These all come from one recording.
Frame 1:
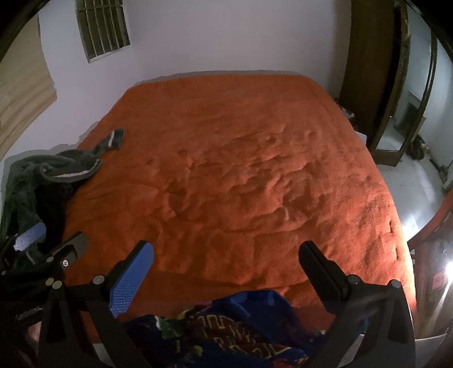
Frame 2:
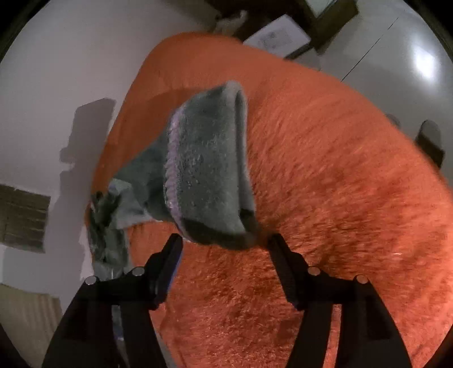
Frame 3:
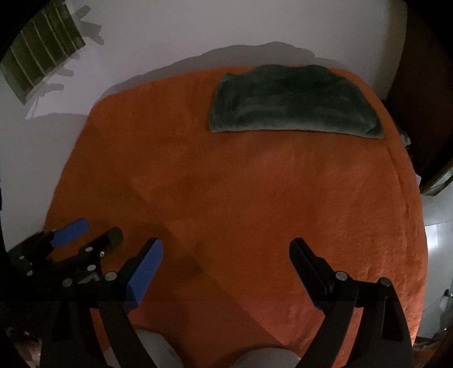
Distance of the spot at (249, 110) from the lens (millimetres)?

469

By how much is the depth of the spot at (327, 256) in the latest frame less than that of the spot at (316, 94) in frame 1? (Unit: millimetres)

522

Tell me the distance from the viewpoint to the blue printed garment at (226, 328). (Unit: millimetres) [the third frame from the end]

219

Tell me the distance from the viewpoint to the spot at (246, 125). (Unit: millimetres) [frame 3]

453

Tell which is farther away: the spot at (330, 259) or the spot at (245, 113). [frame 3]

spot at (245, 113)

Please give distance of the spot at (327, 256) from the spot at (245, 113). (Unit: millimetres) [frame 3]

423

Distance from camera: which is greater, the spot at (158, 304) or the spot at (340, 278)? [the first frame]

spot at (158, 304)

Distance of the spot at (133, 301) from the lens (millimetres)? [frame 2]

57

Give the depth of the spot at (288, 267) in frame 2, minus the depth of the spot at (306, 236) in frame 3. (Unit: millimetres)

-227

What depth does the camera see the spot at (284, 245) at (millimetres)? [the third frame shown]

308

